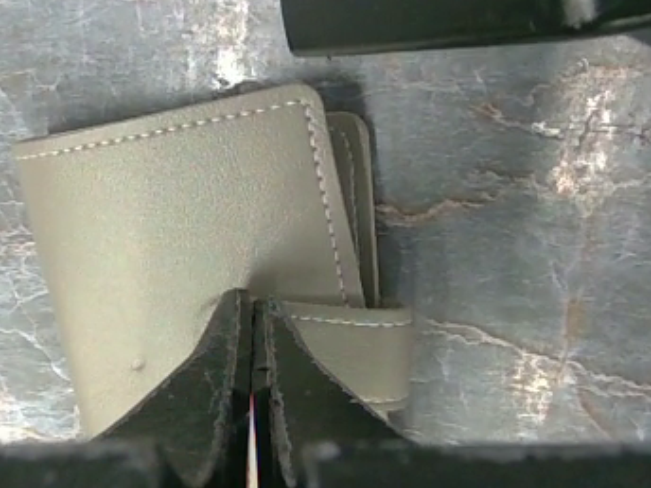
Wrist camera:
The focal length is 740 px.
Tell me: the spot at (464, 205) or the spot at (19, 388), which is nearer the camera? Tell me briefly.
Closer: the spot at (464, 205)
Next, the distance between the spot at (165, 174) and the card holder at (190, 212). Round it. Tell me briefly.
I get 1 cm.
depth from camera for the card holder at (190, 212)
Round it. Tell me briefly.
Close to 16 cm.
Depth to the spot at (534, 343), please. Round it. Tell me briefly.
16 cm or so.
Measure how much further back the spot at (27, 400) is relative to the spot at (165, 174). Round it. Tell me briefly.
Around 4 cm, I think.
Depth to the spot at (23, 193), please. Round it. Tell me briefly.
18 cm, roughly.
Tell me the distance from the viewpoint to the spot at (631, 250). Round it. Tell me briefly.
It's 15 cm away.
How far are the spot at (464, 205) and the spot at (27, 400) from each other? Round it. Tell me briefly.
Around 13 cm, point to point.
